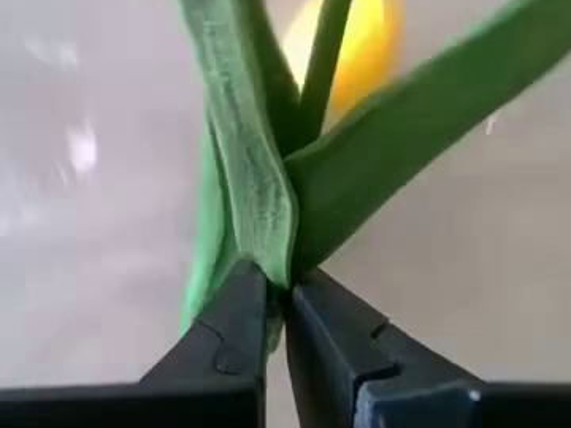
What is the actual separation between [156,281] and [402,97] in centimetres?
13.2

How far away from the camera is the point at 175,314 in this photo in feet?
0.669

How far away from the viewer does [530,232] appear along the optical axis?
191 millimetres

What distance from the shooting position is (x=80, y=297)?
205 millimetres

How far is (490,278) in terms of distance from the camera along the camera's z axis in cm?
19.5

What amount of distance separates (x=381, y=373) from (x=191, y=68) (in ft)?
0.502

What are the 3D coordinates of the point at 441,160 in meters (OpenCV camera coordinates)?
(0.055, -0.019, 0.189)

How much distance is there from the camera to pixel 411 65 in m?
0.184

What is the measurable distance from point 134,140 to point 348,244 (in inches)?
3.59

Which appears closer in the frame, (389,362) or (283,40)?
(389,362)

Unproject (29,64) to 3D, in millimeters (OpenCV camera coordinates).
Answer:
(-102, -59, 192)

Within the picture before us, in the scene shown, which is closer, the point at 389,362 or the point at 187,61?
the point at 389,362

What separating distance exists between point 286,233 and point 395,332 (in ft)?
0.105

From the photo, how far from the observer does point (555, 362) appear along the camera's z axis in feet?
0.650

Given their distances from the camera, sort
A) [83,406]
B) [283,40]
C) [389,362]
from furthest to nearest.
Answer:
1. [283,40]
2. [389,362]
3. [83,406]

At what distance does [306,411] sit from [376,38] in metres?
0.132

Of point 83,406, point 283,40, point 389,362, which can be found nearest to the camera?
point 83,406

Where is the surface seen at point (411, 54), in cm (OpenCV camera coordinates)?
(4.4, -5.7, 18.3)

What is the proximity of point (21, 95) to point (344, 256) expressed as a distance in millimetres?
142

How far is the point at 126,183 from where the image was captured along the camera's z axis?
197 millimetres

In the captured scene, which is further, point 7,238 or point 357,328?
point 7,238

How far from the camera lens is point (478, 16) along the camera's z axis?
0.592 feet

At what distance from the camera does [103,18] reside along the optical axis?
18.7cm
